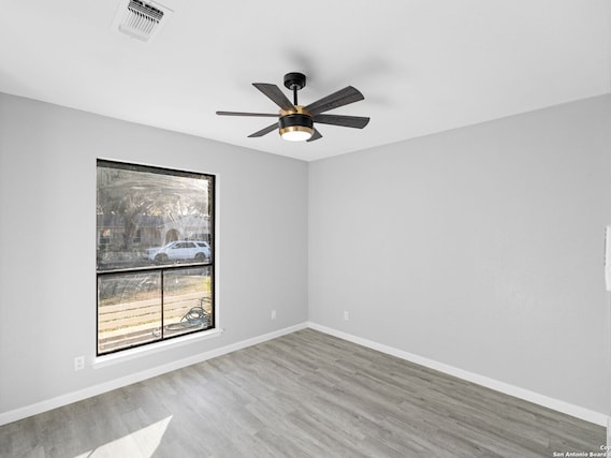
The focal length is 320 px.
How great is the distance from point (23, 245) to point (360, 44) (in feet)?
9.82

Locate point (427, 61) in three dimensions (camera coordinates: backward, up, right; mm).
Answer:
(-2084, 1091, 798)

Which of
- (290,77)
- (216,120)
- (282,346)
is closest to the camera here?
(290,77)

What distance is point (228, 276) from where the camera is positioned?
398 centimetres

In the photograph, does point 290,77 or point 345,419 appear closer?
point 290,77

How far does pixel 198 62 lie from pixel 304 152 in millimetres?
2414

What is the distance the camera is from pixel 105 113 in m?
2.96

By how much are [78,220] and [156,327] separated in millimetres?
1387

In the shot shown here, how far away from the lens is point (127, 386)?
3090mm

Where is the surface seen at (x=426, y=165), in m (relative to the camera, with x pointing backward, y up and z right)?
(-3.61, 0.71, 1.37)

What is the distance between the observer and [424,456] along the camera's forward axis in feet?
7.19

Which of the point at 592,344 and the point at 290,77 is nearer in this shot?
the point at 290,77

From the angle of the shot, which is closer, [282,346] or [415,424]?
[415,424]

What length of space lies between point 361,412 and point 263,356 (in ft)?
4.91

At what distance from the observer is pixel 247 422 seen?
2.55m

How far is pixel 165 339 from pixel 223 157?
2.23 m

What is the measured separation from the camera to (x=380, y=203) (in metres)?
4.05

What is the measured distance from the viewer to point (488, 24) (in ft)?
5.61

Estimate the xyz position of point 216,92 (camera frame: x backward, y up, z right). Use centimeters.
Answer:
(-251, 108, -71)

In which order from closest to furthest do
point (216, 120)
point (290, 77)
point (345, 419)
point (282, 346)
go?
point (290, 77), point (345, 419), point (216, 120), point (282, 346)

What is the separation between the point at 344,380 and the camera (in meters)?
3.25

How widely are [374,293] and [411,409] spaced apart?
1.54 m

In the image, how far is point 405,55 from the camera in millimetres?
2012
